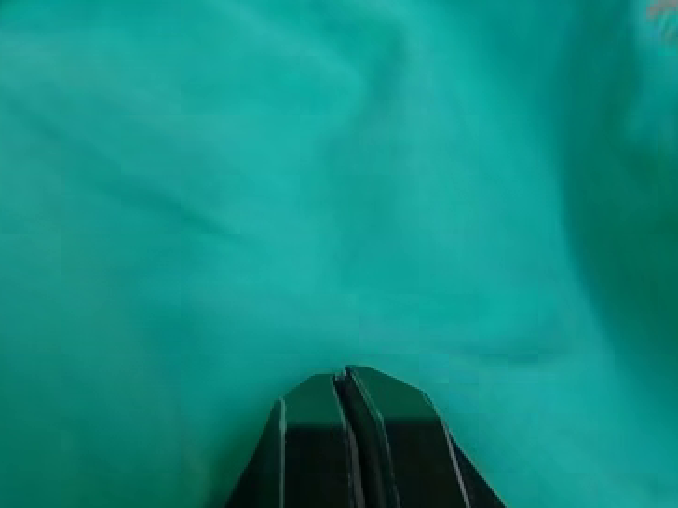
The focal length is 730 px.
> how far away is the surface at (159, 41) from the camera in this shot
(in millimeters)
It's about 118 millimeters away.
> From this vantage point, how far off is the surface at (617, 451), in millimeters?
Its depth is about 95 millimeters.
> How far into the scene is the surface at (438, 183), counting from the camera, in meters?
Roughly 0.119 meters from the viewpoint.
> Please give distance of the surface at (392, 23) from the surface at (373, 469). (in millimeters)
They're about 91 millimeters apart.
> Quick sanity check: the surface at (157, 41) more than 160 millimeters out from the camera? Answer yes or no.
no
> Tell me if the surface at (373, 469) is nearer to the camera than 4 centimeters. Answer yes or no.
no
